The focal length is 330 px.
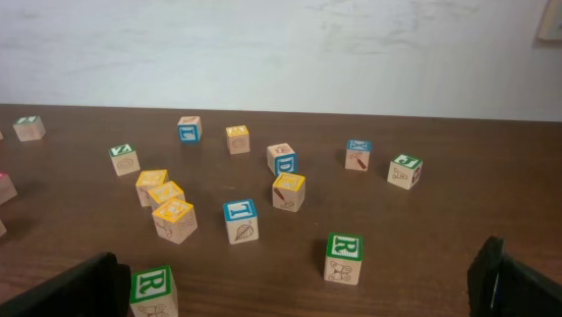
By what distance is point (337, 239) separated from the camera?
29.9 cm

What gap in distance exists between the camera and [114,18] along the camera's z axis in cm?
57.0

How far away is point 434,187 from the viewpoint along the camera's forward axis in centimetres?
41.8

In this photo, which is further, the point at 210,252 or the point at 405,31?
the point at 405,31

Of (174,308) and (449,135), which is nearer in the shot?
(174,308)

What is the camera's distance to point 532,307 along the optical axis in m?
0.071

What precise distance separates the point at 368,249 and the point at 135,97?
1.744 ft

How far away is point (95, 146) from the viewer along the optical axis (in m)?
0.519

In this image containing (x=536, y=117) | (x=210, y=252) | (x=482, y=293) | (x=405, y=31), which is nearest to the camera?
(x=482, y=293)

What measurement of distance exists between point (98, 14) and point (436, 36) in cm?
57.7

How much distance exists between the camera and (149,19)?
566 millimetres

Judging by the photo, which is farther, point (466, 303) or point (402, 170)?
point (402, 170)

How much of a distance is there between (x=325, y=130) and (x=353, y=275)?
0.307 metres

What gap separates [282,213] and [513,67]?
476 mm

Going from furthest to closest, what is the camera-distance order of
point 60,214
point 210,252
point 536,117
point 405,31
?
point 536,117, point 405,31, point 60,214, point 210,252

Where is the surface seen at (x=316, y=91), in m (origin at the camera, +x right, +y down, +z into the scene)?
(0.064, -0.123, 0.602)

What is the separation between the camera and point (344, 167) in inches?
18.04

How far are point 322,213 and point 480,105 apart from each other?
0.405 meters

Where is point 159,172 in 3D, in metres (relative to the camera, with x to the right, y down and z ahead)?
(-0.145, 0.017, 0.395)

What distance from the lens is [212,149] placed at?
0.508m

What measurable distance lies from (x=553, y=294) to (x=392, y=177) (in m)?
0.368

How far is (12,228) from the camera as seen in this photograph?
0.361 meters

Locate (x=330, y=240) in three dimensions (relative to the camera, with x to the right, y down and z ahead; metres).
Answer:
(0.044, 0.073, 0.298)
